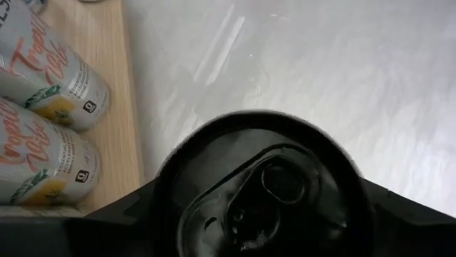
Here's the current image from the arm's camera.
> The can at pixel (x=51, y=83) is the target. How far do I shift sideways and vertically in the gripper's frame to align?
left: 0.117 m, up: 0.035 m
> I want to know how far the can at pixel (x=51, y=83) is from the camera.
approx. 0.136 m
